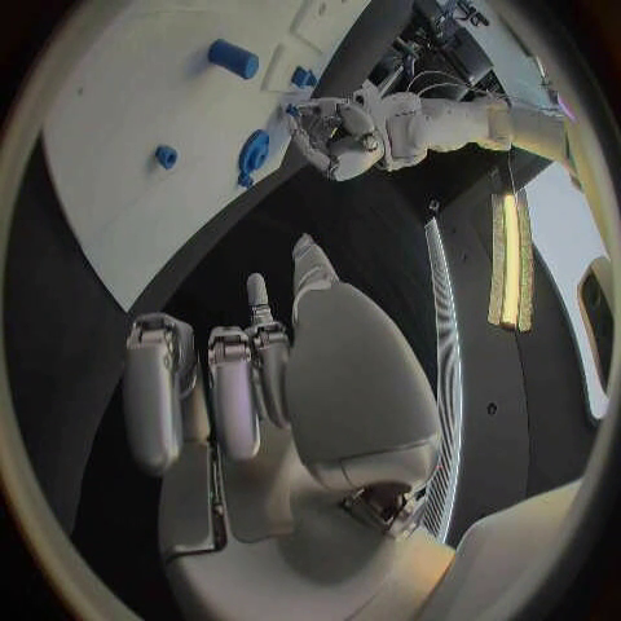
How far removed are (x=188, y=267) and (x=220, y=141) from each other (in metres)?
0.185

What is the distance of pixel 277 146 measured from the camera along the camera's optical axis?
0.281 metres

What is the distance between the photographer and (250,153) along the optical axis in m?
0.202

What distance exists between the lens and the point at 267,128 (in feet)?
0.679

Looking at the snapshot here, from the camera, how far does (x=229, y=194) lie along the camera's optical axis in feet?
0.797

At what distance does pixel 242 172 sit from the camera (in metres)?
0.222

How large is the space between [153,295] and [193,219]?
10.8 centimetres

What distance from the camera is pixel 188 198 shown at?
16.0cm

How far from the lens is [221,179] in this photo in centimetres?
19.8

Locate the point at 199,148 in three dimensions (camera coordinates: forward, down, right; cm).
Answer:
(12.7, -13.1, -10.7)

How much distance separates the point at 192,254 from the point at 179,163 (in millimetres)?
168

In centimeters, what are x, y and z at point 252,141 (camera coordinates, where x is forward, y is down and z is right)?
(19.3, -18.8, -7.4)

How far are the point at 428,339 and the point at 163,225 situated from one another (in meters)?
2.279

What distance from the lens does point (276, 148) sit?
0.281m

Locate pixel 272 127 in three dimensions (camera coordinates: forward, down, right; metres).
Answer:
(0.217, -0.234, -0.054)

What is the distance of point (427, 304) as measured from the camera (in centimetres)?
189.2
